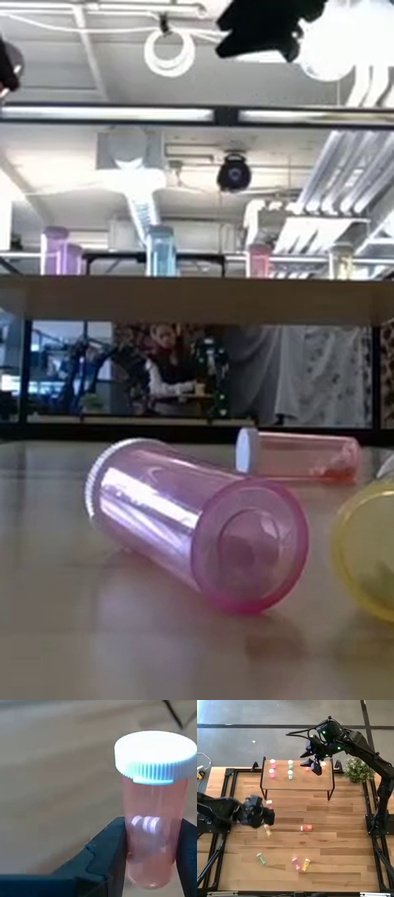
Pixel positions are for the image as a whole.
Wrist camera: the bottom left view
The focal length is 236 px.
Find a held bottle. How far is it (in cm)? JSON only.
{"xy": [152, 807], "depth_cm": 8.1}
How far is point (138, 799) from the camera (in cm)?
8.1
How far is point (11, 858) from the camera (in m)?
0.28
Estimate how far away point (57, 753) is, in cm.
35.4
